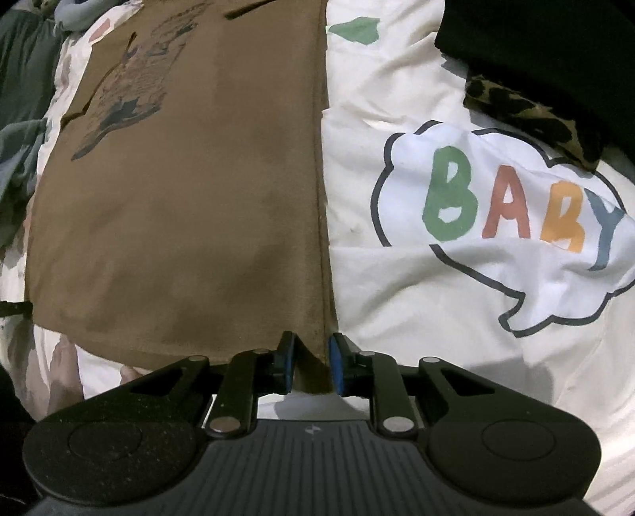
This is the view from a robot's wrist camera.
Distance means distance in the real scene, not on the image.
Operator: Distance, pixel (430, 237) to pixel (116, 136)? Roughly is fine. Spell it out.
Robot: Thirty-four centimetres.
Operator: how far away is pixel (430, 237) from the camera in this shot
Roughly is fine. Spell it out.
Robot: Fourteen centimetres.
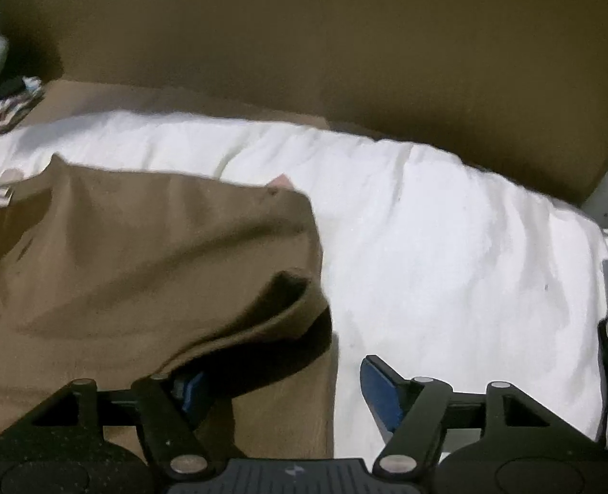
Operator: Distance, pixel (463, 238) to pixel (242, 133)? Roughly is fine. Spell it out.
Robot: Eighteen centimetres.
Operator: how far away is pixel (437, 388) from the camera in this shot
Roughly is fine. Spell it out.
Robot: Nine centimetres.
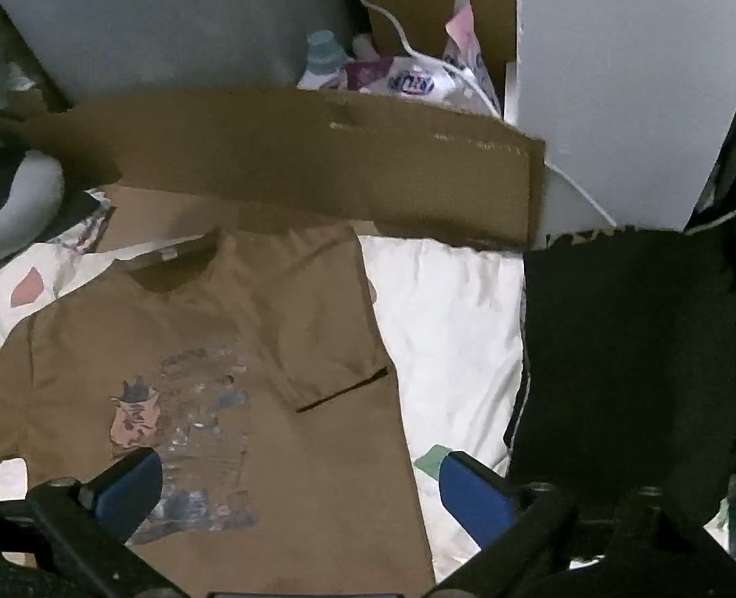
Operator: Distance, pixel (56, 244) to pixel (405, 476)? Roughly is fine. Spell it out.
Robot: Sixty-nine centimetres.
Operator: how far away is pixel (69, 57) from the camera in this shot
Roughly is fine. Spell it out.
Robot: Sixty-five centimetres.
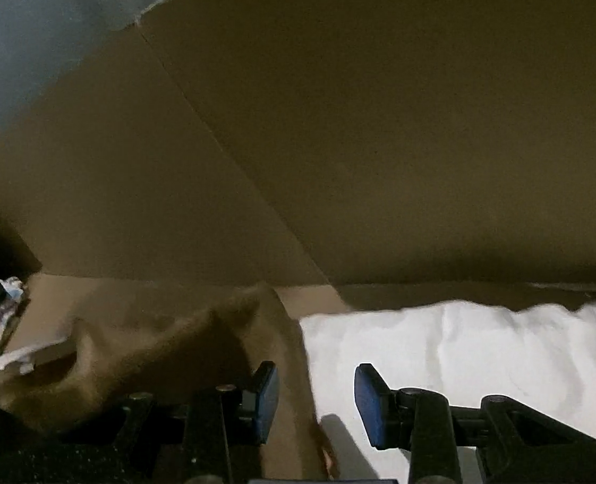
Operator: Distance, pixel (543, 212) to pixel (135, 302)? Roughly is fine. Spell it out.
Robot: Thirty-six centimetres.
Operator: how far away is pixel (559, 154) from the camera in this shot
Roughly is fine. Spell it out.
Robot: Fourteen centimetres.
